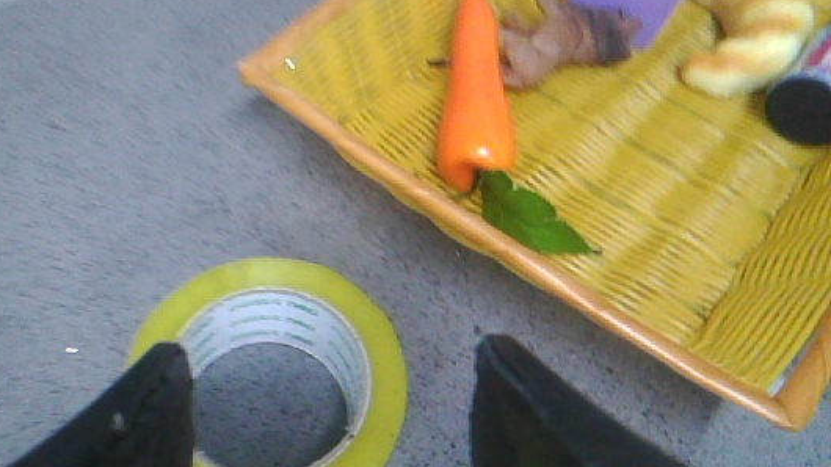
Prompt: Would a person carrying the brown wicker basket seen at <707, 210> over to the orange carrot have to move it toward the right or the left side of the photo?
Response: left

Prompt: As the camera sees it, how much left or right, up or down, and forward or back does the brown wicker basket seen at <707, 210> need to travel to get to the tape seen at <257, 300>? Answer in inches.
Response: left by 9, down by 2, back by 4

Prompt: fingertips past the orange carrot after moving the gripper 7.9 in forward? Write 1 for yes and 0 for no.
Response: 0

